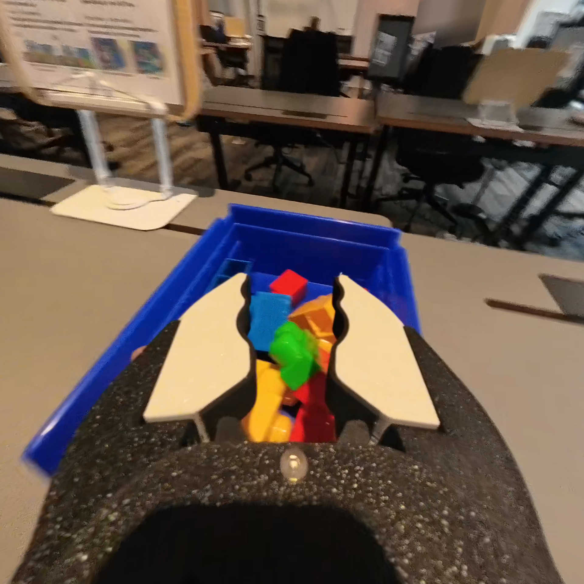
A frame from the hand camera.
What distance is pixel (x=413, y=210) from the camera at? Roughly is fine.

2.1 meters

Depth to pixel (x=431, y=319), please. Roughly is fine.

0.4 meters

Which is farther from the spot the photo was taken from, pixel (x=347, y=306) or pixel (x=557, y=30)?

Pixel (x=557, y=30)

